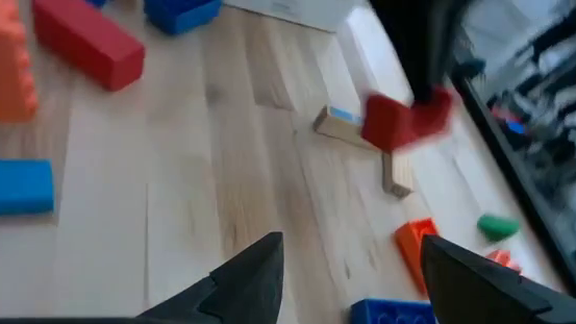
Q: A horizontal scan of the image sees the orange studded block located at <11, 103> before the red block located at <398, 125>. At which edge, right or left, does the scan finish?
A: right
Q: Rotating the image by a full turn, which half holds the orange studded block located at <11, 103>, right or left?
A: left
